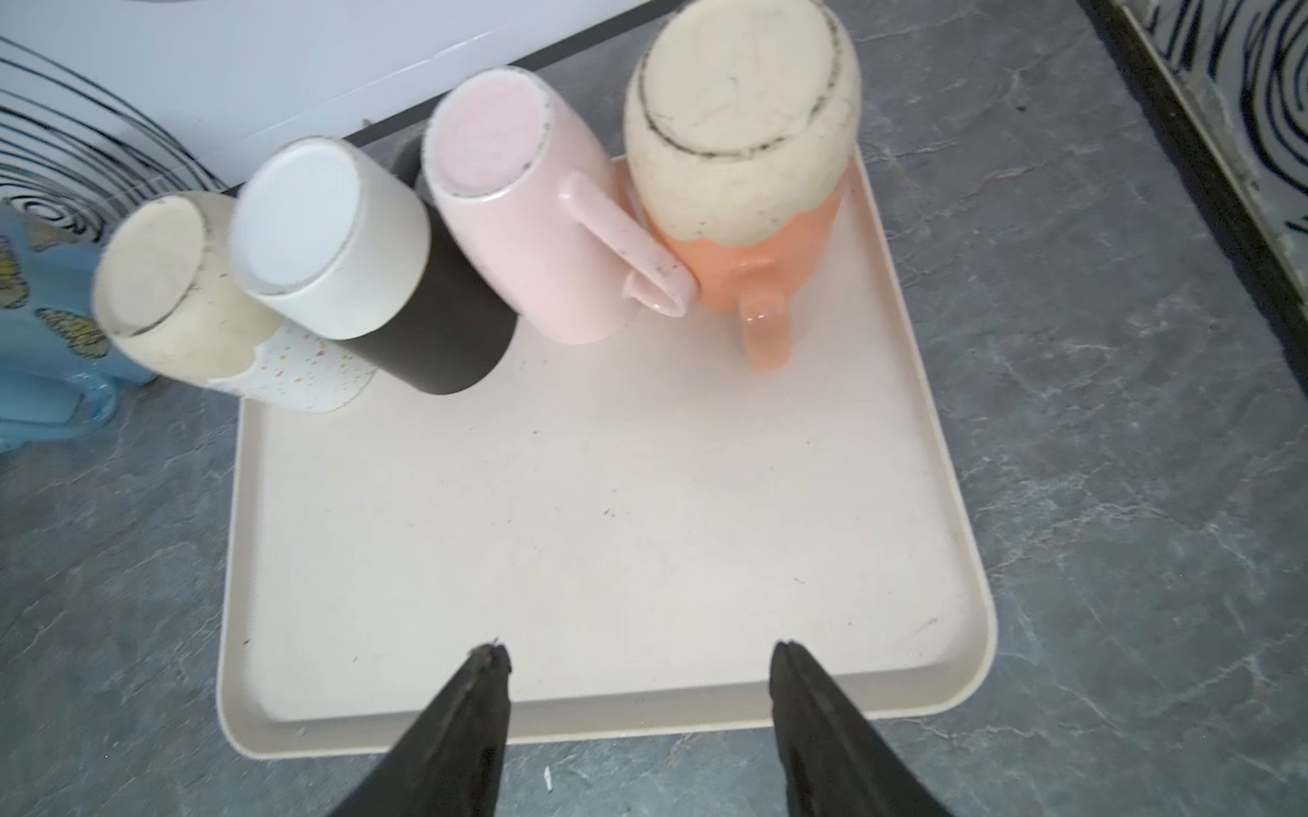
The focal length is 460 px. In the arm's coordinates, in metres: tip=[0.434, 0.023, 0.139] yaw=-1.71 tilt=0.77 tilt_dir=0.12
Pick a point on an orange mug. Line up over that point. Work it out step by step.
Orange mug: at (751, 211)
Going straight down, the gripper lands at: (700, 595)
Offset right in the picture ~ 0.033 m
Offset up in the picture ~ 0.128 m
Picture right, in the arm's axes = (cos(yaw), sin(yaw)) = (cos(-1.71), sin(-1.71)) = (-0.139, -0.990)
Picture up, in the arm's axes = (-sin(yaw), cos(yaw)) = (0.990, -0.139)
Move = offset right * picture right + offset up * picture up = 0.033 * (-0.139, -0.990) + 0.128 * (0.990, -0.139) = (0.122, -0.050) m
New position = tip + move = (0.434, 0.023) + (0.122, -0.050) = (0.556, -0.027) m
Length of the move = sqrt(0.122**2 + (-0.050)**2) = 0.132 m
Lined up already (within 0.02 m)? 0.132 >= 0.02, so no
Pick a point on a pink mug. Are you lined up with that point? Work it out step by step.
Pink mug: at (522, 234)
Going straight down, the gripper lands at: (700, 595)
Offset right in the picture ~ -0.050 m
Offset up in the picture ~ 0.127 m
Picture right, in the arm's axes = (cos(yaw), sin(yaw)) = (cos(-1.71), sin(-1.71)) = (-0.139, -0.990)
Picture up, in the arm's axes = (-sin(yaw), cos(yaw)) = (0.990, -0.139)
Move = offset right * picture right + offset up * picture up = -0.050 * (-0.139, -0.990) + 0.127 * (0.990, -0.139) = (0.133, 0.032) m
New position = tip + move = (0.434, 0.023) + (0.133, 0.032) = (0.567, 0.055) m
Length of the move = sqrt(0.133**2 + 0.032**2) = 0.137 m
Lined up (within 0.02 m)? 0.137 >= 0.02, so no
